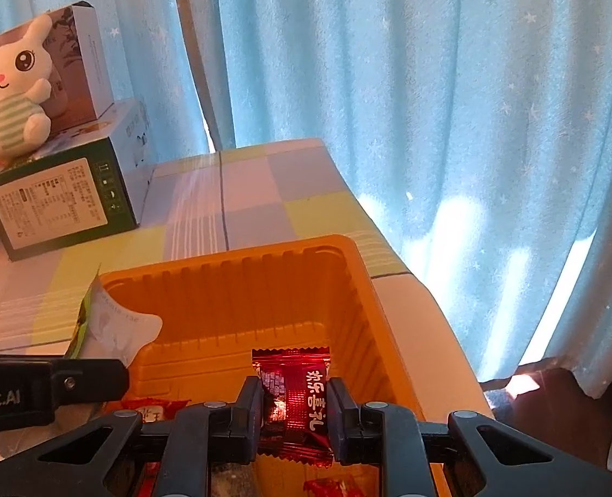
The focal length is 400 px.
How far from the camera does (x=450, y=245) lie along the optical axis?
856 mm

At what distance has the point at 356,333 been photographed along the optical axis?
0.878ft

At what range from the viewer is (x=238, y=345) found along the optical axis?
12.75 inches

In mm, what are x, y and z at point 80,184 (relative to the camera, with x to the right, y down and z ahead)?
(-274, -84, 445)

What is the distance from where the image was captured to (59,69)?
0.46m

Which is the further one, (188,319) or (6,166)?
(6,166)

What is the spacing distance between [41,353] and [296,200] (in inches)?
13.65

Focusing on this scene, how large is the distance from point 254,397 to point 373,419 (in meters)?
0.04

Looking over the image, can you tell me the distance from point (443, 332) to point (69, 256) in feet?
1.44

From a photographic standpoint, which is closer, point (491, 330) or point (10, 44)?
point (10, 44)

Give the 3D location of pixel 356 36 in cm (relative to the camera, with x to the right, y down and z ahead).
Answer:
(8.9, -36.8, 63.6)

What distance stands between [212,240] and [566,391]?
1.19 meters

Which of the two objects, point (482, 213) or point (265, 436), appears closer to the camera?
point (265, 436)

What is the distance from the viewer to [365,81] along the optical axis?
2.241 ft

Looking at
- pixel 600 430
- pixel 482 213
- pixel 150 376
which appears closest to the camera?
pixel 150 376

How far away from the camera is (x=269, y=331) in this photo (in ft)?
1.10

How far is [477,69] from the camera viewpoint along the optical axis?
645 millimetres

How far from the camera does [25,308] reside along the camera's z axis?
382 millimetres

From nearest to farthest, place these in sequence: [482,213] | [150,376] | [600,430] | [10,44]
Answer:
[150,376], [10,44], [482,213], [600,430]

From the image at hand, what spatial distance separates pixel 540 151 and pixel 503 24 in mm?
247

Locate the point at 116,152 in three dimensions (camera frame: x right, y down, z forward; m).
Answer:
(-0.225, -0.120, 0.445)

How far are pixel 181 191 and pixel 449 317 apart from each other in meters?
0.70

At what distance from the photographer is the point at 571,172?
66.1cm
